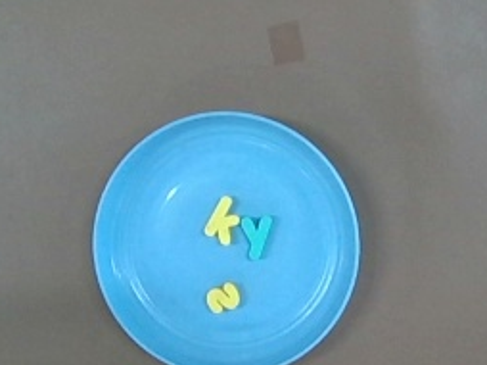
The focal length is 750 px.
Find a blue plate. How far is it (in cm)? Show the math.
Position in the image: (158, 267)
Edge pixels: (92, 244), (359, 244)
Span in the image = 359 - 92 = 267 px
Physical span ~ 19.8 cm
Depth = focal length * physical span / span in the image = 750 * 19.8 / 267 = 55.6 cm
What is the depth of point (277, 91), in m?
0.566
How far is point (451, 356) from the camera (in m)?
0.572
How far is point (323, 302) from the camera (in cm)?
56.1
